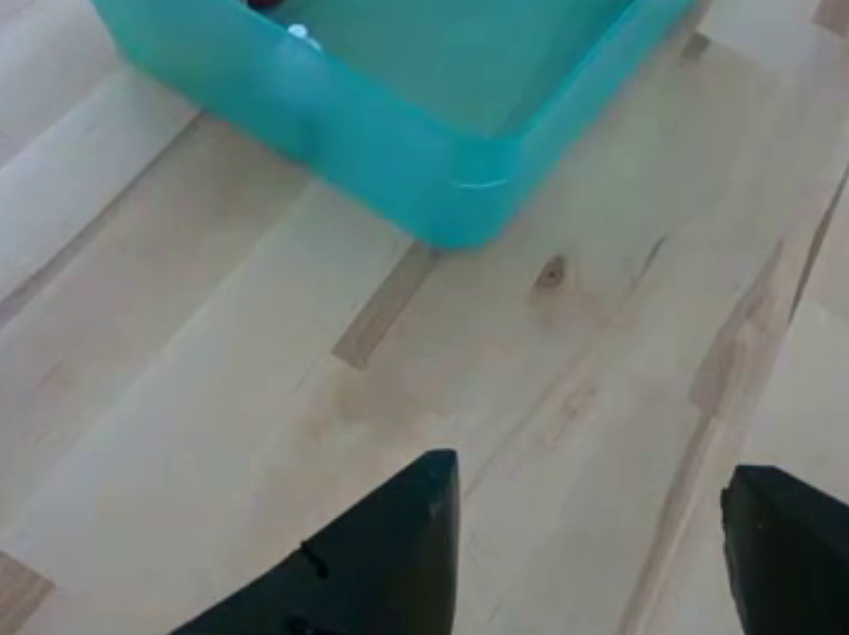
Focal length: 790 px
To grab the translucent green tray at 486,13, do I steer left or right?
I'm going with left.
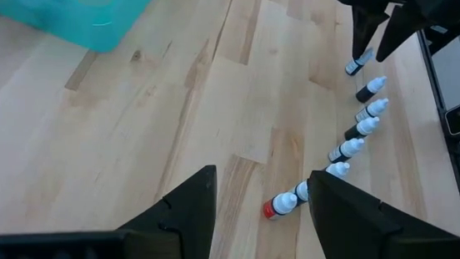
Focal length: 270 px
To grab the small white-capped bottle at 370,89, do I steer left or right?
I'm going with right.
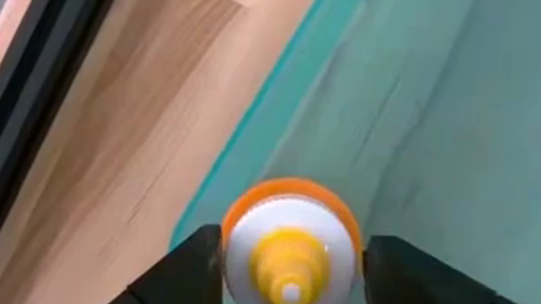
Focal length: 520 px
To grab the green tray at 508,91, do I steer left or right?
I'm going with right.
